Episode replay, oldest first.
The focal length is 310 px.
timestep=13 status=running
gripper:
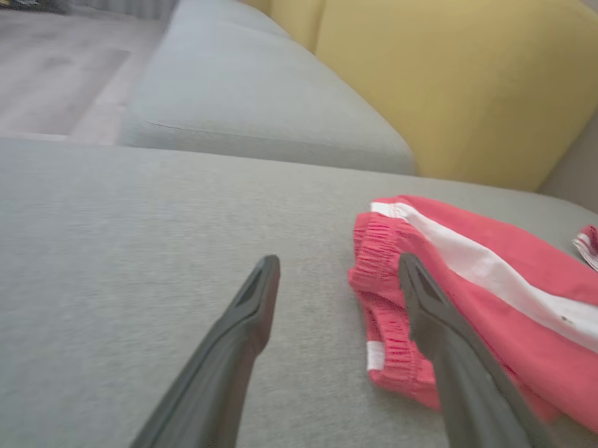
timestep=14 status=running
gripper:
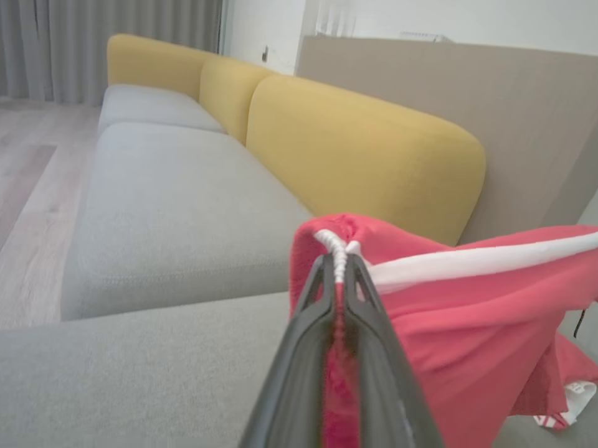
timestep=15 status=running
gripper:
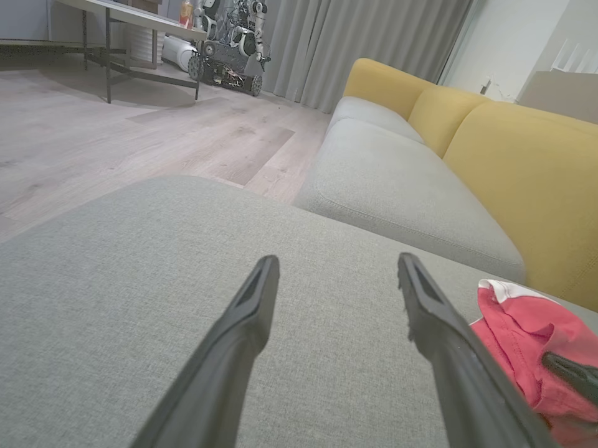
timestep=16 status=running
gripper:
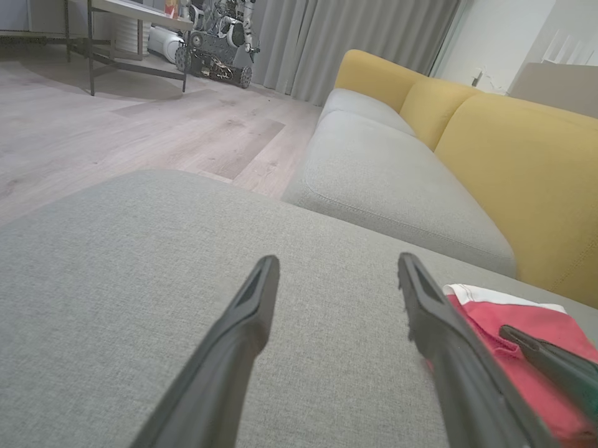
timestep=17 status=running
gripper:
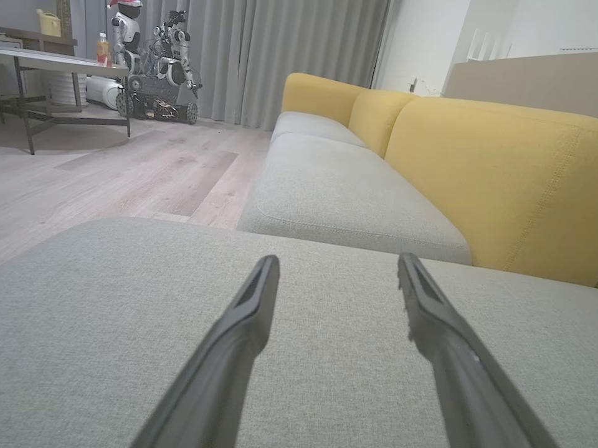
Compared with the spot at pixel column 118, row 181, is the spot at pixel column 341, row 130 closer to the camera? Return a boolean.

False

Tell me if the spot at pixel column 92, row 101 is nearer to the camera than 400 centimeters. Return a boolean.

True

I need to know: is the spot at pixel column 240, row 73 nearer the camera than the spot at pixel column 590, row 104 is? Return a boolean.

False

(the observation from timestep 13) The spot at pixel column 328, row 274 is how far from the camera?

~22.3 centimeters.

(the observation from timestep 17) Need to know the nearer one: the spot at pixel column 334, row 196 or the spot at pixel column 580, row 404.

The spot at pixel column 580, row 404.

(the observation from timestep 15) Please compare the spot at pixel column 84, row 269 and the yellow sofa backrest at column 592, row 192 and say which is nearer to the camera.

The spot at pixel column 84, row 269.

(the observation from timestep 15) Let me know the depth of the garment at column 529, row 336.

~24.0 centimeters.

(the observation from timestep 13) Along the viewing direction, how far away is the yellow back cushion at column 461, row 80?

~57.9 centimeters.

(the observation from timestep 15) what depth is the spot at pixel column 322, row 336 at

~26.2 centimeters.

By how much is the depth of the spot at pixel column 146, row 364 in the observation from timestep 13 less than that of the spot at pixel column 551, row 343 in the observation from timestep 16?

6.2 centimeters.

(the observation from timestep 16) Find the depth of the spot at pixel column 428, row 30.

~309.6 centimeters.

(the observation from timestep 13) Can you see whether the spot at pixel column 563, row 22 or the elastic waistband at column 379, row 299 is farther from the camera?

The spot at pixel column 563, row 22.

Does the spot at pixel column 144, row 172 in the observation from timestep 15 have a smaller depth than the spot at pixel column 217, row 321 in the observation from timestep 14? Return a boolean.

False

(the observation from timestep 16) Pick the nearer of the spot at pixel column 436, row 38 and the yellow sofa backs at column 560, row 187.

The yellow sofa backs at column 560, row 187.

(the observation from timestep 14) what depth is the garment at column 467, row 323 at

~10.7 centimeters.

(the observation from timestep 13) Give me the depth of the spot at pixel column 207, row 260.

~21.6 centimeters.

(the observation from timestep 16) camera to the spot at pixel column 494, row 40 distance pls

~189.6 centimeters.

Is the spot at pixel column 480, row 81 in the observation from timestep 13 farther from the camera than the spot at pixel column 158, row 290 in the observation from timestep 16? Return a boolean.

True

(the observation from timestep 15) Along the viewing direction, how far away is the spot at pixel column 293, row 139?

~219.4 centimeters.

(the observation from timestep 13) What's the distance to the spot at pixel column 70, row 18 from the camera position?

~234.8 centimeters.

